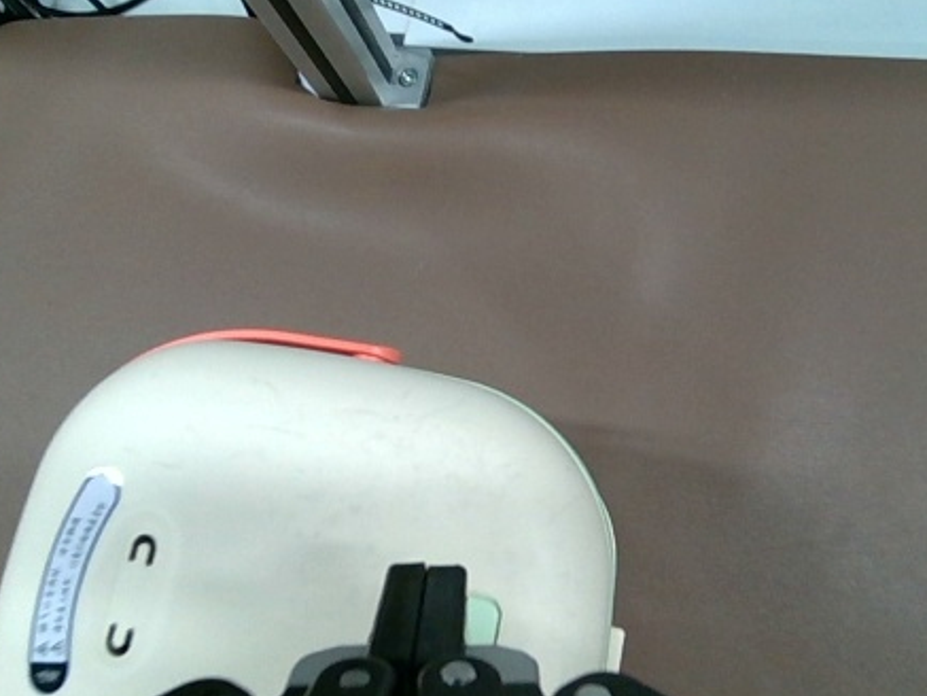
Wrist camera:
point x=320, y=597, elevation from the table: 18.4 cm
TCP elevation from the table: 25.2 cm
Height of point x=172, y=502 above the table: 18.6 cm
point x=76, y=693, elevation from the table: 18.6 cm
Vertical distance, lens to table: 41.1 cm
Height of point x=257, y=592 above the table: 18.5 cm
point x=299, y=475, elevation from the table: 18.5 cm
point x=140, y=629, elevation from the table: 18.6 cm
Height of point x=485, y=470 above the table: 17.9 cm
